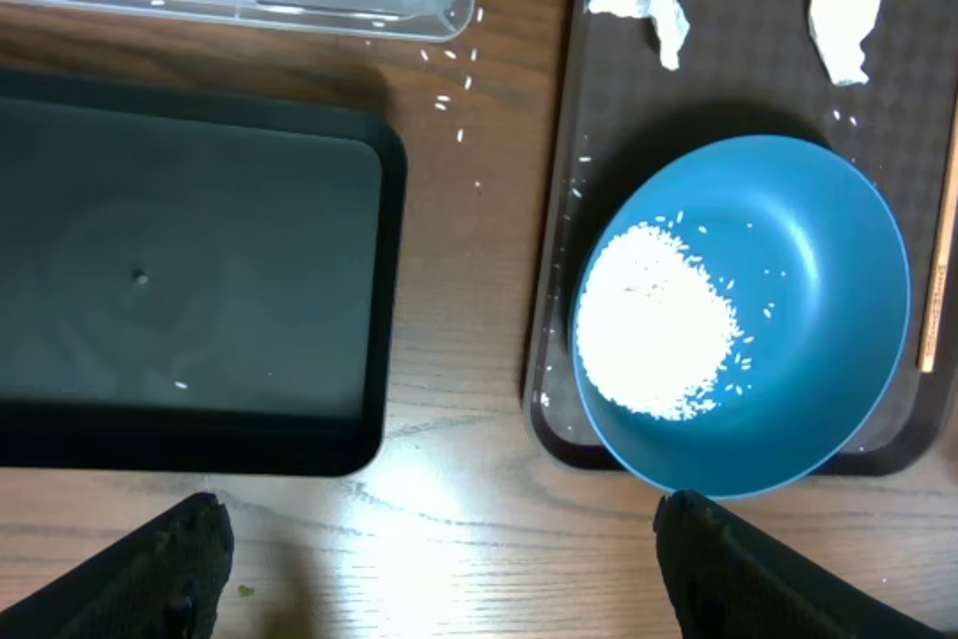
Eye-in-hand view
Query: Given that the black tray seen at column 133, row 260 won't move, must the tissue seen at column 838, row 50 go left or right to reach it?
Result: Left
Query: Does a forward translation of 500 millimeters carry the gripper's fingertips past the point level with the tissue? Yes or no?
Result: Yes
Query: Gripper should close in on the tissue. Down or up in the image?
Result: Up
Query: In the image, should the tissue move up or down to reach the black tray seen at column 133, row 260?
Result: Down
